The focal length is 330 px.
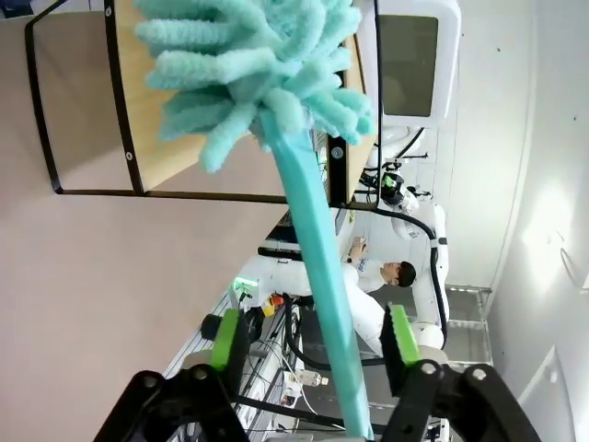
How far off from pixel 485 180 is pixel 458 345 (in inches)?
71.79

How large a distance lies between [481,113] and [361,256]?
75.67 inches

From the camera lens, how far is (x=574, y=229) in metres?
1.884

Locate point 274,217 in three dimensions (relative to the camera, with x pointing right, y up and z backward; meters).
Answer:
(-0.063, 0.026, -1.022)

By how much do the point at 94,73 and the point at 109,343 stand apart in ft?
1.254

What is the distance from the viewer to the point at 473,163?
316.4cm

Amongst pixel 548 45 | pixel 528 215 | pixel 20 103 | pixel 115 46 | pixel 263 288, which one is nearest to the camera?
pixel 115 46

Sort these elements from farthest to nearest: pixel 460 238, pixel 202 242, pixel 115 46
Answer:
pixel 460 238 > pixel 202 242 > pixel 115 46

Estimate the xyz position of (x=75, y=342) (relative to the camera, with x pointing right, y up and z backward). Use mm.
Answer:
(-295, -155, -360)

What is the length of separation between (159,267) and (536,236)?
3326mm

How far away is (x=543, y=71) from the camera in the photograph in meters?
2.301

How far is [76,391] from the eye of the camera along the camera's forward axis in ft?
1.157

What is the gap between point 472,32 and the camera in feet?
8.355

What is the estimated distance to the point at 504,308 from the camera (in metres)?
3.263

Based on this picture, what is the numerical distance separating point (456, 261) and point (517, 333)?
1.254 m

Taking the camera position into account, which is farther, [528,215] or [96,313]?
[528,215]

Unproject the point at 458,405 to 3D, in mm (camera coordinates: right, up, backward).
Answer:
(51, -55, -84)

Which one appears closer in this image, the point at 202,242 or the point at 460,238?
the point at 202,242

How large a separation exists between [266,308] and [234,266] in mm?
465

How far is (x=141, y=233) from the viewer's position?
48.6cm

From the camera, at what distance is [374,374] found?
302.3 cm

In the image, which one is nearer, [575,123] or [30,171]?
[30,171]

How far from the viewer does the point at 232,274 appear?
2.587 feet
